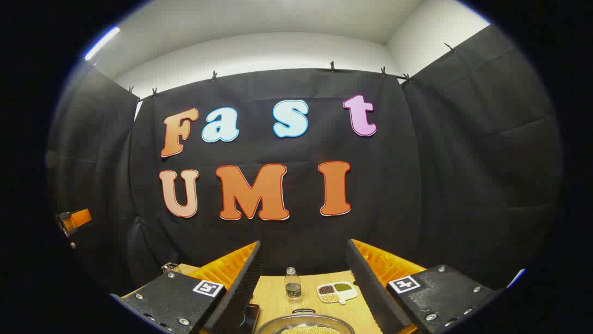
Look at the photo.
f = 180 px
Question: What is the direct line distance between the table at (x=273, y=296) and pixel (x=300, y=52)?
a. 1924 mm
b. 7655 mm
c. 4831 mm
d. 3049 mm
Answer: a

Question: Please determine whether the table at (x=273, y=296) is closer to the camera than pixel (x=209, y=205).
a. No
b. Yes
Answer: b

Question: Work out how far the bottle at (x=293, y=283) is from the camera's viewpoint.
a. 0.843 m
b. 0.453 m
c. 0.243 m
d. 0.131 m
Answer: b

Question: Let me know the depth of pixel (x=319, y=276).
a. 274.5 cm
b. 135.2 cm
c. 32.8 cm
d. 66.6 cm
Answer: d

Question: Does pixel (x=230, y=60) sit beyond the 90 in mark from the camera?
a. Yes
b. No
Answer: b

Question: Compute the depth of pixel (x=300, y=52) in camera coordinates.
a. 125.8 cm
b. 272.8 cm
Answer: a

